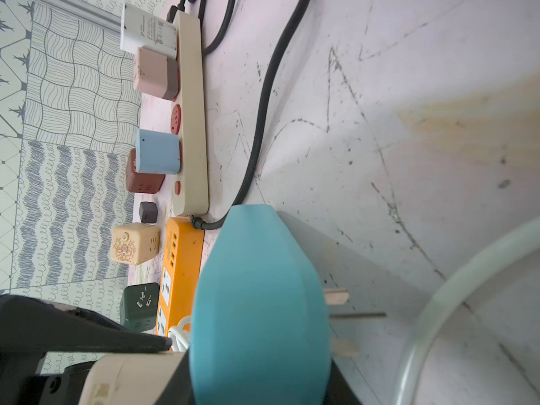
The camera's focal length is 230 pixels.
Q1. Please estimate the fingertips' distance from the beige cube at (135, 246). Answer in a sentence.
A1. The distance from the fingertips to the beige cube at (135, 246) is 35.7 centimetres.

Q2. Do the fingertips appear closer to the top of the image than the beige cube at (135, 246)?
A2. No.

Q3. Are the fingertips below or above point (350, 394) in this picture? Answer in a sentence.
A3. In the picture, the fingertips are above point (350, 394).

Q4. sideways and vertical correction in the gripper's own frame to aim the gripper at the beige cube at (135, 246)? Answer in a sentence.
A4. Aligning the claw with the beige cube at (135, 246) in the gripper's frame takes 20.1 centimetres to the left and 15.5 centimetres down.

